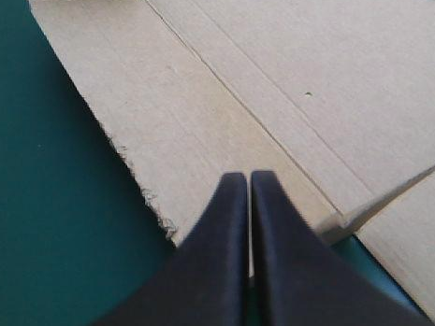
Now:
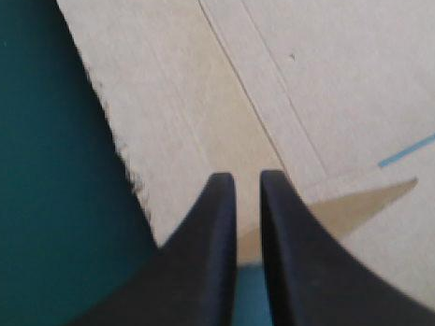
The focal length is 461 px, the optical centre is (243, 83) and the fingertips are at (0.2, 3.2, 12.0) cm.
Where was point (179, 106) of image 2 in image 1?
[204, 155]
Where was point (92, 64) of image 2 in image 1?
[114, 133]
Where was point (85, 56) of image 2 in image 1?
[107, 127]
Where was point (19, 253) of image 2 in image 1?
out of view
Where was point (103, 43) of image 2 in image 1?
[122, 114]
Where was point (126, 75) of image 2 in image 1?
[148, 136]
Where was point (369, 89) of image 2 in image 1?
[394, 104]
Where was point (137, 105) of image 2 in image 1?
[161, 159]
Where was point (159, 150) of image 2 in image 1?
[189, 196]
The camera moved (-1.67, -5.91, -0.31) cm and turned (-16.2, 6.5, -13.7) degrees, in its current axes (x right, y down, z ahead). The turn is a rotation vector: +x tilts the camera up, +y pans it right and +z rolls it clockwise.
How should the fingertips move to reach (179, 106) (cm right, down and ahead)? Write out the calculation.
In image 1: (204, 155)
Lens distortion: small
Without the rotation = (204, 155) rotated by (16.2, -6.5, 13.7) degrees = (150, 7)
Shift in y = 7 - 106 = -99 px
Pixels from centre = 7 - 83 = -76 px
Depth = (focal length * move down - pixels from centre * move ahead) / shift = (461 * (-5.91) - (-76) * (-0.31)) / (-99) = (-2724.51 - 23.56) / (-99) = -2748.07 / (-99) = 27.8 cm
Right of the camera = (x - centre x) * depth / focal length = (179 - 243) * 27.8 / 461 = -3.9 cm
Down from the camera = (y - centre y) * depth / focal length = (106 - 83) * 27.8 / 461 = 1.4 cm
Offset = (right, down, depth) - fingertips = (-3.9, 1.4, 27.8) - (0.2, 3.2, 12.0) = (-4.1, -1.8, 15.8) cm
Is that point where the fingertips would close? no
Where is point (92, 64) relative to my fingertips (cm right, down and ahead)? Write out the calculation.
In image 1: (114, 133)
Lens distortion: small
Without the rotation = (114, 133) rotated by (16.2, -6.5, 13.7) degrees = (60, -39)
Shift in y = -39 - 64 = -103 px
Pixels from centre = -39 - 83 = -122 px
Depth = (focal length * move down - pixels from centre * move ahead) / shift = (461 * (-5.91) - (-122) * (-0.31)) / (-103) = (-2724.51 - 37.82) / (-103) = -2762.33 / (-103) = 26.8 cm
Right of the camera = (x - centre x) * depth / focal length = (92 - 243) * 26.8 / 461 = -8.8 cm
Down from the camera = (y - centre y) * depth / focal length = (64 - 83) * 26.8 / 461 = -1.1 cm
Offset = (right, down, depth) - fingertips = (-8.8, -1.1, 26.8) - (0.2, 3.2, 12.0) = (-9.0, -4.3, 14.8) cm
Is that point where the fingertips would close? no
